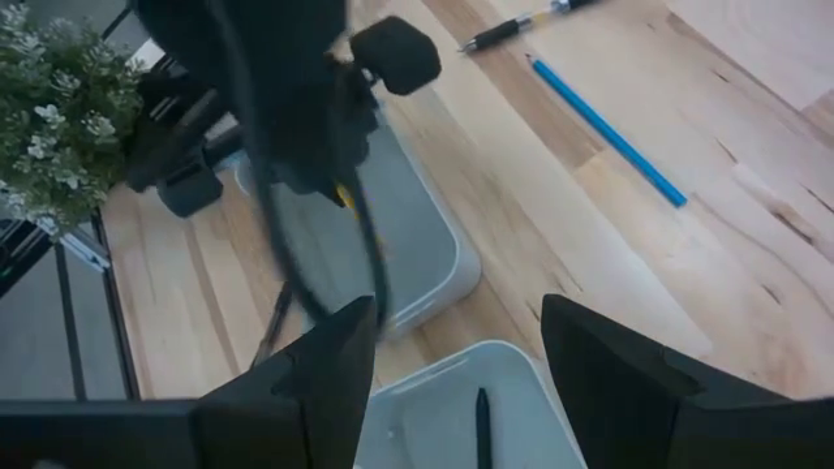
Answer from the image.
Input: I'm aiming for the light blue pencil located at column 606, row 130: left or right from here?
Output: Right.
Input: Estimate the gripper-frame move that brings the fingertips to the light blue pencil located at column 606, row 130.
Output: Right 0.127 m, up 0.020 m, forward 0.221 m.
